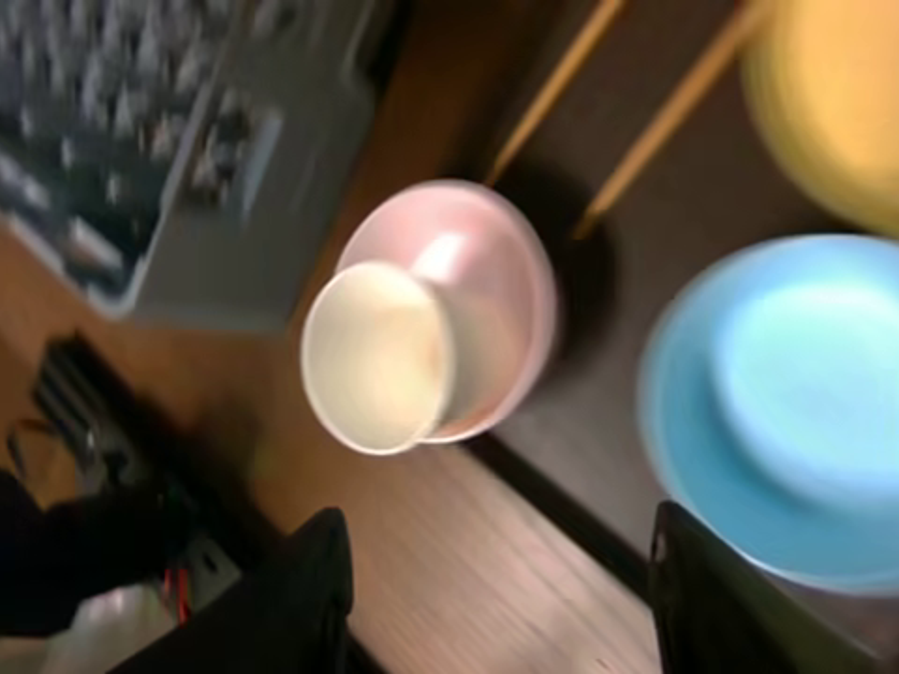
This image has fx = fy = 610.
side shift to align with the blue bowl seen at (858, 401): Right: 14.4cm
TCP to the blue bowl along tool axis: 13.4cm
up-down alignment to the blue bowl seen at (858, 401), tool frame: Down: 5.1cm
